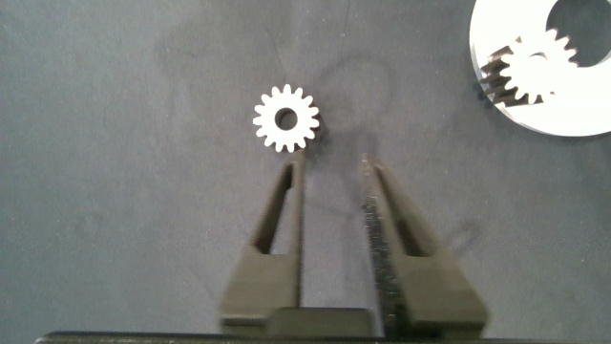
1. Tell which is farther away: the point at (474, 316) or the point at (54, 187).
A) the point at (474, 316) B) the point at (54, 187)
B
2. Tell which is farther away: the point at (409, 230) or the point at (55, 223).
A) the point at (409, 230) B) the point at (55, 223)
B
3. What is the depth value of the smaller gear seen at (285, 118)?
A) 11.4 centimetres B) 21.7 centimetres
B
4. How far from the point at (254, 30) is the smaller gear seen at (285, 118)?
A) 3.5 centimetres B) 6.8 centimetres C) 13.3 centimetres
B
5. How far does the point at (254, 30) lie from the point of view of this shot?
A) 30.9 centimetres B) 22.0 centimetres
B
